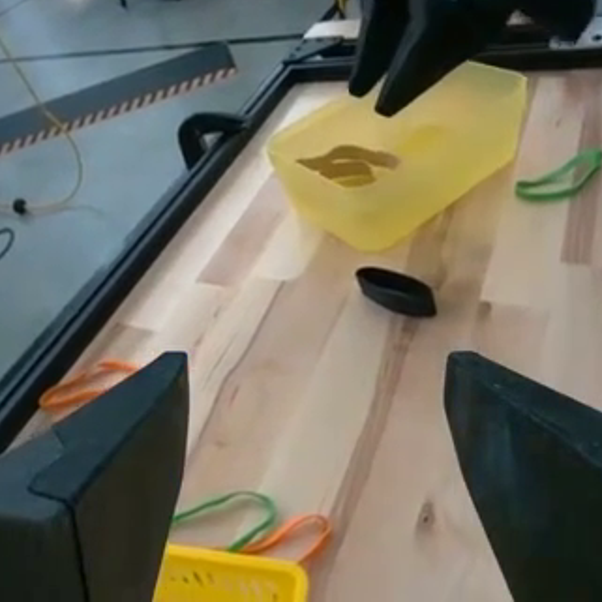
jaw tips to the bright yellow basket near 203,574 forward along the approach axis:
10.7 cm.
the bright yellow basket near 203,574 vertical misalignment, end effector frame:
Down: 16.0 cm.
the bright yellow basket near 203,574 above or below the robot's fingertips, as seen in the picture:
Below.
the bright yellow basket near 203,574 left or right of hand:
Left.
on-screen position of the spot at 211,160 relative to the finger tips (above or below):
Above.
